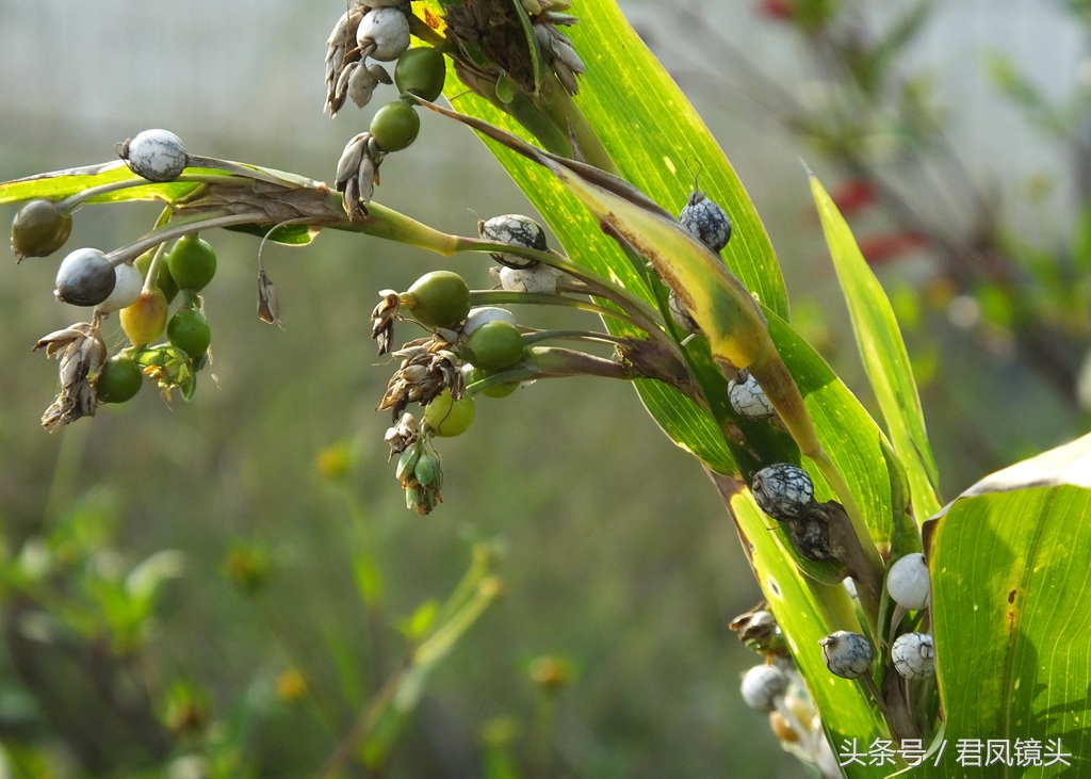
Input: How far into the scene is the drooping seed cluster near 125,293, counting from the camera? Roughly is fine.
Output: 20 cm.
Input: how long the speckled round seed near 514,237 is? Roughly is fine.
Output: 1 cm.
